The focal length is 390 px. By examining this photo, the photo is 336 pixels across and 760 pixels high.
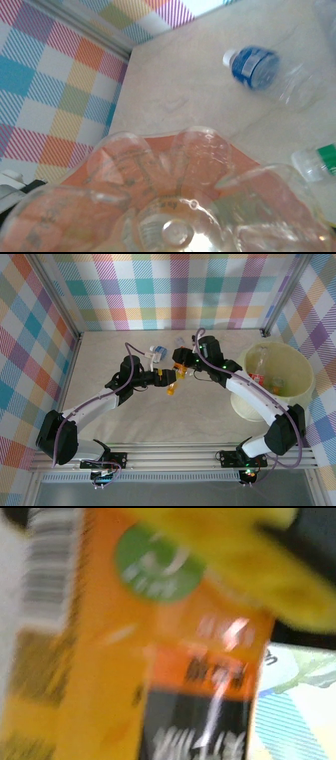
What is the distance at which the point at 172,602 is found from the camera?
0.07 metres

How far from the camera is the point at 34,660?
2.93 inches

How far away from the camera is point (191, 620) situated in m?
0.07

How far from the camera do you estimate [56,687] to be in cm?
7.2

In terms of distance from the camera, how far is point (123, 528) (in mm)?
64

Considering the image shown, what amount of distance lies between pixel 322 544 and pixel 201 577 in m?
0.02

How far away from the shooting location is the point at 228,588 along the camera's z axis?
2.82 inches

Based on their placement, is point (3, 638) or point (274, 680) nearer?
point (274, 680)

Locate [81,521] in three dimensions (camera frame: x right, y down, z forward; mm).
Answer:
(-14, -19, 64)

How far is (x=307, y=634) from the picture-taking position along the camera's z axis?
111 millimetres

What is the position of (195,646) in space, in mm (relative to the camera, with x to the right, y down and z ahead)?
(5, 2, 71)

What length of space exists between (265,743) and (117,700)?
0.73m

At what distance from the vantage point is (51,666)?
0.07 metres

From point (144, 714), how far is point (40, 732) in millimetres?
21

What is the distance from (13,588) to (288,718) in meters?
0.51

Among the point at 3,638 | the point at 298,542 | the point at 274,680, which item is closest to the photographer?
the point at 298,542

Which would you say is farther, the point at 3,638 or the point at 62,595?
the point at 3,638

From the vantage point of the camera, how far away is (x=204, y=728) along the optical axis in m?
0.07

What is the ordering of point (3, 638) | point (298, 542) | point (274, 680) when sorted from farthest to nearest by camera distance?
point (3, 638) → point (274, 680) → point (298, 542)

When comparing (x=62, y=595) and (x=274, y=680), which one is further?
(x=274, y=680)

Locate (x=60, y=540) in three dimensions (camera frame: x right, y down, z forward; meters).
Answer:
(-0.019, -0.016, 0.066)

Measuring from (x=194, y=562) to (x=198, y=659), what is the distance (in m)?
0.02

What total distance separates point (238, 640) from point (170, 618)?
14 millimetres
